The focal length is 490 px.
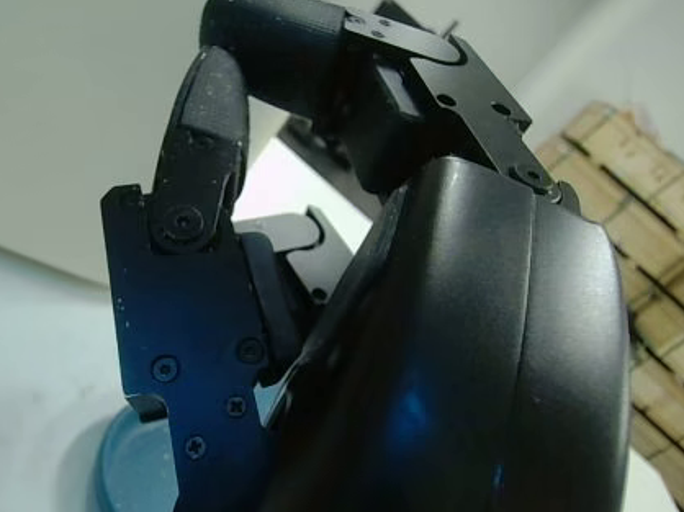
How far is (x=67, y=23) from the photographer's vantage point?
16.7cm

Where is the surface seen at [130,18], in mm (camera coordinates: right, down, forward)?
(-76, -85, 172)

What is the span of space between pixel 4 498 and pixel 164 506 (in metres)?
0.051

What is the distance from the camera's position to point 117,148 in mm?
198

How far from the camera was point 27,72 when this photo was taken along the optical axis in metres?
0.171

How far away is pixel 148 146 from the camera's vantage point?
20.2 centimetres

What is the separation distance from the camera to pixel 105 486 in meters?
0.150

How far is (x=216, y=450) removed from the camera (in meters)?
0.068

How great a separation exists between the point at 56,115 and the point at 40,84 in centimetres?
1.2

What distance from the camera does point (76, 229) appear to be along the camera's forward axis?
0.698ft

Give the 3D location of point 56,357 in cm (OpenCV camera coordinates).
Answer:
(-10.9, 3.9, 17.5)

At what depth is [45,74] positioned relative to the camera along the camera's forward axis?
0.569 feet

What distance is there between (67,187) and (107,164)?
21mm

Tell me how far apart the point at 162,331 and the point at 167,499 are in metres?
0.123

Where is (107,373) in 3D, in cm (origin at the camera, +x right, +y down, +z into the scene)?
(-9.4, 4.7, 18.6)

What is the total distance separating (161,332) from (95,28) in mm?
149

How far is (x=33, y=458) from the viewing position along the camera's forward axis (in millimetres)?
145

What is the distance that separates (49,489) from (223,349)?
117mm
